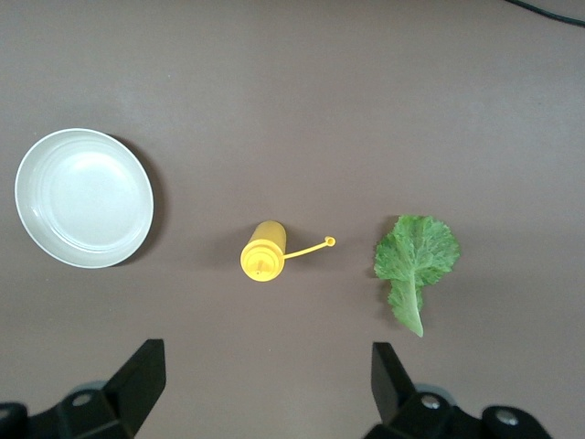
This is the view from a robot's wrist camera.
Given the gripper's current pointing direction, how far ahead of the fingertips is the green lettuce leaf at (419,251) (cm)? Something like 33.5 cm.
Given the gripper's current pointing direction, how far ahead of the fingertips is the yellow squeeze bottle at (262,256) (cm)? Something like 21.1 cm.
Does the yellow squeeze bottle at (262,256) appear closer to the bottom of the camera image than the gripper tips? No.
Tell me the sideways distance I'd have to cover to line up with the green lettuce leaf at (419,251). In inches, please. 7.5 in to the right.
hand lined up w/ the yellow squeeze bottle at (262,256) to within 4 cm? Yes
